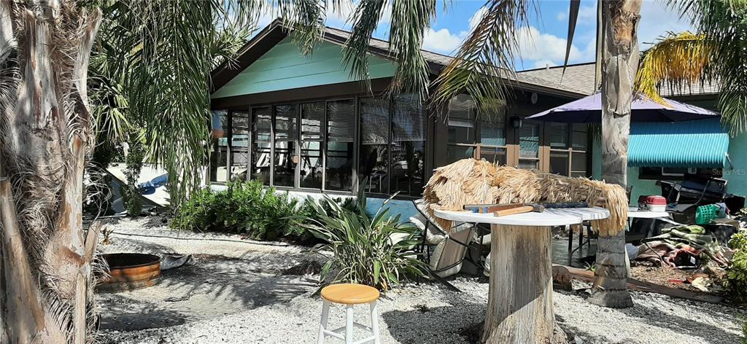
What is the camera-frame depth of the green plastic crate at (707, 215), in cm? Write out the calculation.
Edges: (695, 213), (719, 213)
True size across the view ≈ 31.9 cm
Apparent size = 719 - 695 = 24 px
Focal length ≈ 520 px
Depth = focal length × true size / apparent size = 520 × 31.9 / 24 = 691.2 cm
